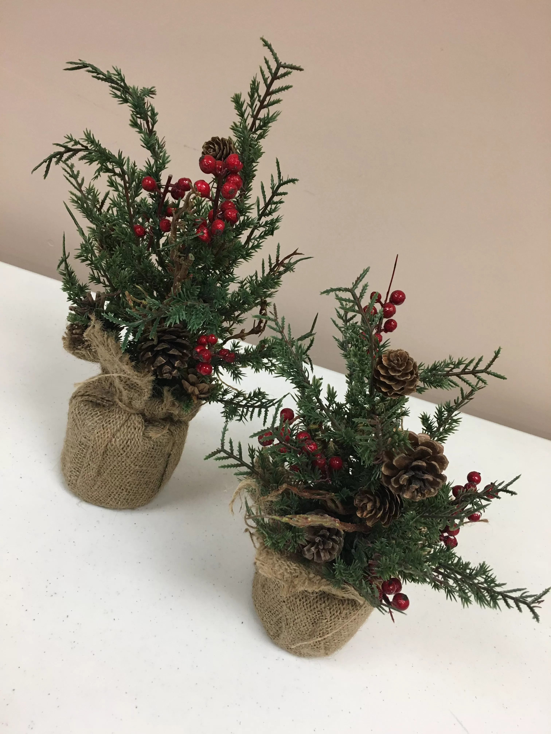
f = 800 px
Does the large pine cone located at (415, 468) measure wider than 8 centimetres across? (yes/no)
No.
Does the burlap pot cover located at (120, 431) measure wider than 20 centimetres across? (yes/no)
No.
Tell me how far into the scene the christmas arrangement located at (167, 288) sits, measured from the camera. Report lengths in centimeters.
59 centimetres.
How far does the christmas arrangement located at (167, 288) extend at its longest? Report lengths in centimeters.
36 centimetres.
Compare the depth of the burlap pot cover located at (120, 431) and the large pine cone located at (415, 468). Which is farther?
The burlap pot cover.
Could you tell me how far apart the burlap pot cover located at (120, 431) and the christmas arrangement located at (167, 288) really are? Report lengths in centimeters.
11 centimetres.
